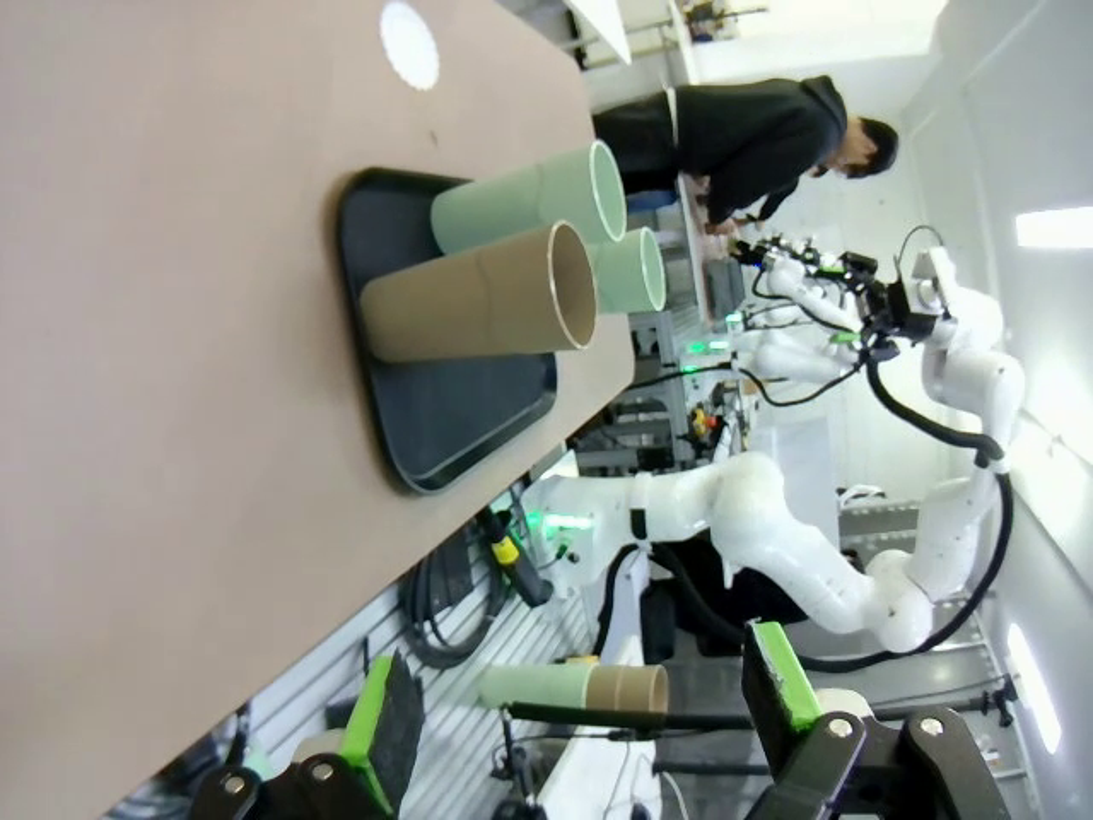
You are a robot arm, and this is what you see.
**Question:** What distance separates the tray from the camera?
**Answer:** 52.8cm

**Question:** what is distance of the tan cup @ (518, 294) to the camera
**Answer:** 37.4cm

**Question:** What's the length of the vector from the tray @ (441, 414) to the tan cup @ (518, 294)?
**Answer:** 18.5cm

**Question:** Jaw opening for the tan cup @ (518, 294)?
**Answer:** 6.9cm

**Question:** Longest side of the tan cup @ (518, 294) — how long?
**Answer:** 16.4cm

